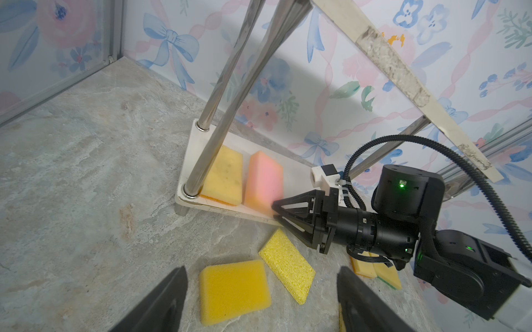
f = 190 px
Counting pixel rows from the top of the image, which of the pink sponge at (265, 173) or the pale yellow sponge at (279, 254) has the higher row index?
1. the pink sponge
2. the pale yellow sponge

2

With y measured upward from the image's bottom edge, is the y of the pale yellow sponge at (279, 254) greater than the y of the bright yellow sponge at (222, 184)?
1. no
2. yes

1

